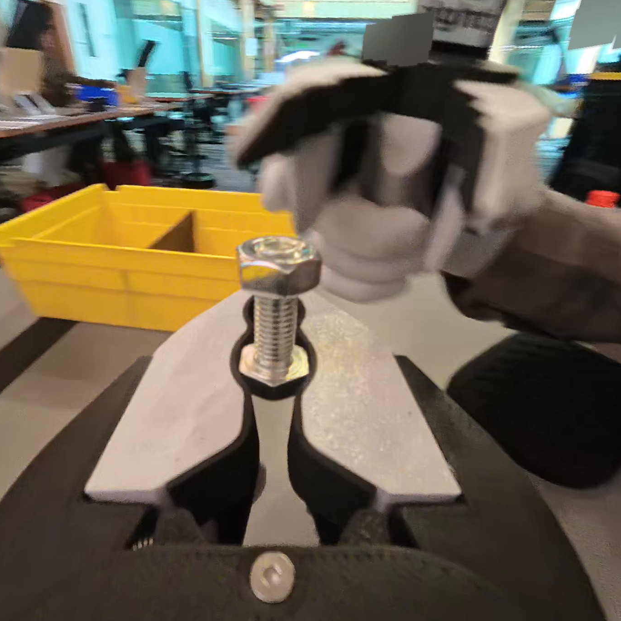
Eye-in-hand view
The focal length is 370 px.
### How far from the camera would you say the silver bolt at (277, 325) is (metres)? Return JSON.
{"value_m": 0.084}

### Camera distance of the silver nut at (273, 368) (metres)? Return JSON.
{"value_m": 0.091}

### From this vantage point, how far off is the spot at (93, 239) (metres)? Return JSON.
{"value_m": 0.497}

### between the spot at (9, 449) and the yellow bin at (121, 264) which is further from camera
Return JSON.
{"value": "yellow bin at (121, 264)"}

### Would the spot at (297, 216) be more than 0.3 meters from the camera in this shot? Return JSON.
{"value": false}

